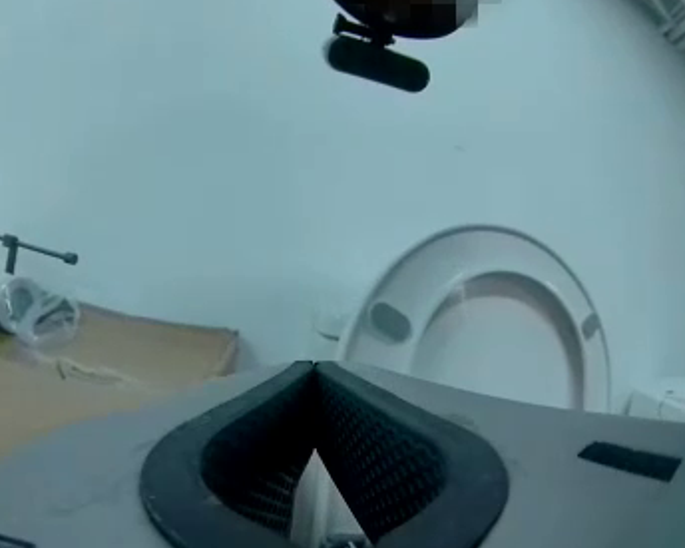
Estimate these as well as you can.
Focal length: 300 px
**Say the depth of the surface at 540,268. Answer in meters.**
I'd estimate 0.322 m.

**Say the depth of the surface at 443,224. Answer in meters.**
I'd estimate 0.552 m.

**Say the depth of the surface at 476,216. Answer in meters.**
I'd estimate 0.575 m.

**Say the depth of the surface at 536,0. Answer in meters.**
I'd estimate 0.739 m.

